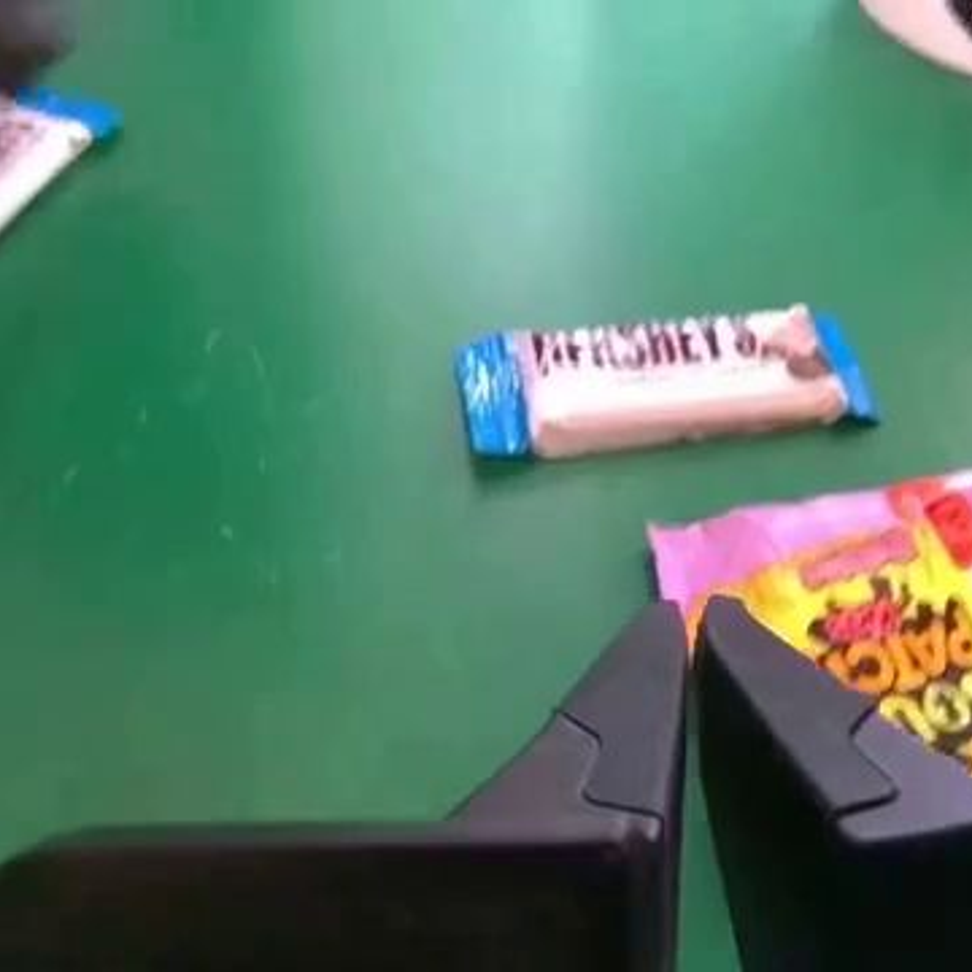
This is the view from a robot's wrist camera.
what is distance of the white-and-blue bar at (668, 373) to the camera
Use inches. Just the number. 7.6
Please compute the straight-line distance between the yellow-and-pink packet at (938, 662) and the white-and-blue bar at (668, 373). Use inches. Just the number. 3.2
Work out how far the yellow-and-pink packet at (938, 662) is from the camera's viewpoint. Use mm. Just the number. 159
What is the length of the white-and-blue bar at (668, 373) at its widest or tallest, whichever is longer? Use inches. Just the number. 3.7
